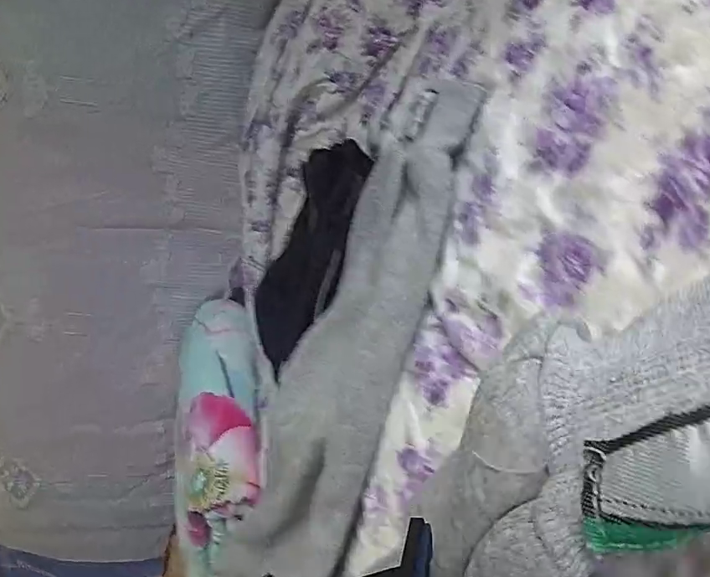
* **depth of pixel column 679, row 21:** 0.173m
* **lens-to-pixel column 113, row 190 distance:** 0.806m
* **camera-nearest of pixel column 286, row 42 and pixel column 655, row 561:** pixel column 655, row 561
* **depth order pixel column 208, row 482 vs pixel column 95, row 560 - farther:** pixel column 95, row 560
* **pixel column 231, row 324 distance from lens:** 0.903m
* **distance pixel column 679, row 21 to pixel column 286, row 42:** 0.583m
